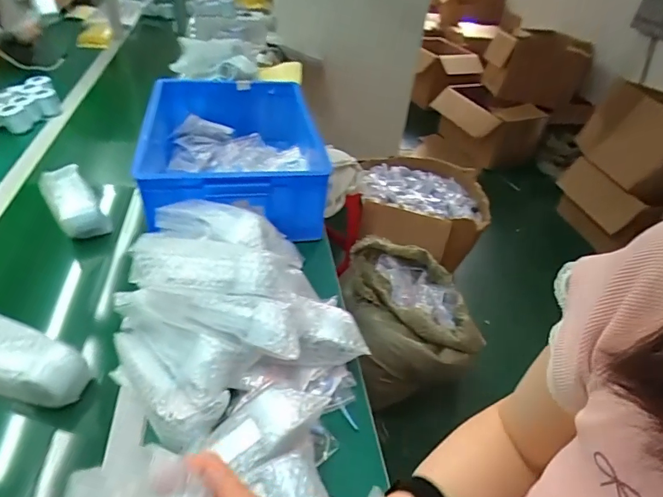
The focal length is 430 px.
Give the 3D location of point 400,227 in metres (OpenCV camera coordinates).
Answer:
(0.257, -0.076, 1.616)

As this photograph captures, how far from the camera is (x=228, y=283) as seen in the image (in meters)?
0.573

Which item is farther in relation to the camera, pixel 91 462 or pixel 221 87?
pixel 221 87

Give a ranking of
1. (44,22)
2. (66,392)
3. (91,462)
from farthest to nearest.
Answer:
(44,22) → (91,462) → (66,392)

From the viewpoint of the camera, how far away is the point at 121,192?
3.583 feet

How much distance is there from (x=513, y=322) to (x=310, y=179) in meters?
1.207

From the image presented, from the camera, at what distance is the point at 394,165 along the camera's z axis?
185.1cm

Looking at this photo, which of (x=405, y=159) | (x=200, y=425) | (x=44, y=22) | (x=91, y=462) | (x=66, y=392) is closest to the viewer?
(x=200, y=425)

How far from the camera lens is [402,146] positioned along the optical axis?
287.4 cm

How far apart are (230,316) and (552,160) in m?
2.190

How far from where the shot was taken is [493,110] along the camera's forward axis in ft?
8.240

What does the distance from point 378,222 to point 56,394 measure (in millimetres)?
1253

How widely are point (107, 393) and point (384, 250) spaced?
0.879m

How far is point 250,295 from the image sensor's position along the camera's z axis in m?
0.569

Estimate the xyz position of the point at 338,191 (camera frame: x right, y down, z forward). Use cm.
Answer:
(2.1, -17.5, 134.3)

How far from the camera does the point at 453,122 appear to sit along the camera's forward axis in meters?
2.624

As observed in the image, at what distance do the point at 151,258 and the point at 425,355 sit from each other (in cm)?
81.2

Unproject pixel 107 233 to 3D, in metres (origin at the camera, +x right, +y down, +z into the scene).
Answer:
(-0.439, -0.028, 0.852)

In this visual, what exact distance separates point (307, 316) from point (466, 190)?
1.379 meters

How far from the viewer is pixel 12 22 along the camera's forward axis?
2.091 metres

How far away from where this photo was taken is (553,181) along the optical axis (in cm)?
224.7

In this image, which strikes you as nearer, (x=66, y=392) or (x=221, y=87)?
(x=66, y=392)

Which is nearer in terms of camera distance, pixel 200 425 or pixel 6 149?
pixel 200 425
